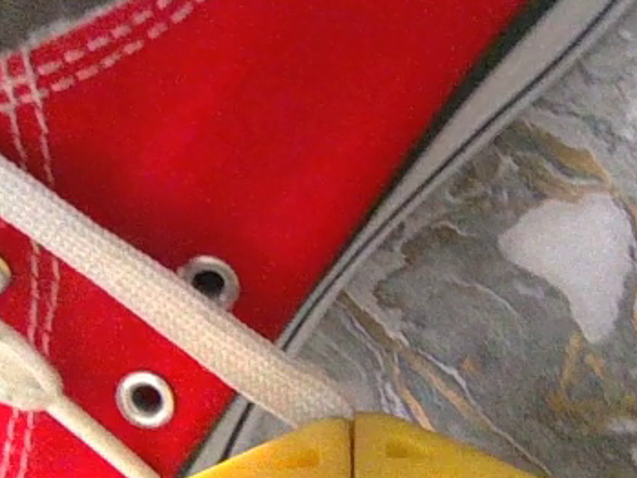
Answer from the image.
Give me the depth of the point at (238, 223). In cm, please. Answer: 9.2
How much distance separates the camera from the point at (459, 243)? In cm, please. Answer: 11.7
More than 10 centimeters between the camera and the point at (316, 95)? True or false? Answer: false
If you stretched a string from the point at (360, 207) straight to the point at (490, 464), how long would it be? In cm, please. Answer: 3.5
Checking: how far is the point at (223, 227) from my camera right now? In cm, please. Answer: 9.2
